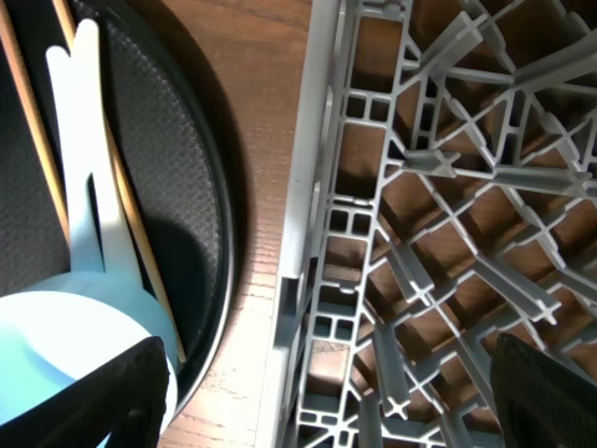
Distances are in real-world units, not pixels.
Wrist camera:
* **direct distance the spot at (x=396, y=234)–the spot at (x=210, y=359):** 14.3 cm.
* **measured depth of the spot at (x=239, y=186):** 25.8 cm.
* **more distant of the spot at (x=383, y=108) / the spot at (x=331, y=96):** The spot at (x=383, y=108).
* **range to the spot at (x=396, y=234):** 25.1 cm.
* **the spot at (x=210, y=359) distance to camera:** 26.4 cm.
